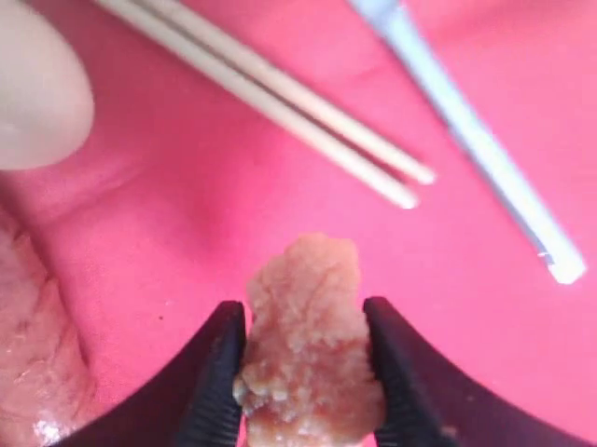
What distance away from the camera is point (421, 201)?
0.16m

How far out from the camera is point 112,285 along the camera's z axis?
0.493 ft

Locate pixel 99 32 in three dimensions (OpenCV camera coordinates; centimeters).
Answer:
(-5.9, -5.2, 13.8)

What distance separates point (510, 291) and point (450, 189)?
4.4 cm

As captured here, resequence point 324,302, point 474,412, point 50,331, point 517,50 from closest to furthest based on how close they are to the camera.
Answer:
1. point 474,412
2. point 324,302
3. point 50,331
4. point 517,50

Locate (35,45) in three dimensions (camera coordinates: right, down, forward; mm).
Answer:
(-63, -39, 113)

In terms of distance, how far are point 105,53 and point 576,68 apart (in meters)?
0.15

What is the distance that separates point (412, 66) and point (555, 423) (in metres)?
0.14

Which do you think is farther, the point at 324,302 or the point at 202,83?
the point at 202,83

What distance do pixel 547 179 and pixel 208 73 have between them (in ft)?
0.39

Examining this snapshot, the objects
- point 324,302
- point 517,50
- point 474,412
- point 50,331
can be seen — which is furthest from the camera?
point 517,50

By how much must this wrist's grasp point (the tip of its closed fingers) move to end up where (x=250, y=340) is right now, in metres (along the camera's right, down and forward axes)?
(-0.011, -0.006, -0.025)

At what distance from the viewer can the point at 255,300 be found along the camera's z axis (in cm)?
10.4

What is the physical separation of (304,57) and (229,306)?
0.271 feet

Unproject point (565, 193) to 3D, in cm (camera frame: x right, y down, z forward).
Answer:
(9.3, -0.4, 16.1)

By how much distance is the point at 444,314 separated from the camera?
6.49 inches

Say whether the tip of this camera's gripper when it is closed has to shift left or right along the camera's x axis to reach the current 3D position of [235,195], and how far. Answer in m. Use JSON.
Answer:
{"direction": "left", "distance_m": 0.022}

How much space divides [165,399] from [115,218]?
90 mm

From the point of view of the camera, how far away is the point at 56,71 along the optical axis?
115 millimetres

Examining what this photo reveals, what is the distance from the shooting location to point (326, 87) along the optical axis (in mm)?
148

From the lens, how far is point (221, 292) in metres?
0.15

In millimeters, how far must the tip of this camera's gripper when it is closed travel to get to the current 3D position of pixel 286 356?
32

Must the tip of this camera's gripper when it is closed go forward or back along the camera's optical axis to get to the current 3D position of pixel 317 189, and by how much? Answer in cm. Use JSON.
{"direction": "forward", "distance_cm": 3.3}

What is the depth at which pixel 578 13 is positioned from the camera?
15.1cm

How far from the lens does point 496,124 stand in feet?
0.51

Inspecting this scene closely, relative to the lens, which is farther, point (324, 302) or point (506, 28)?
point (506, 28)

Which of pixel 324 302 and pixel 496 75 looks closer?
pixel 324 302
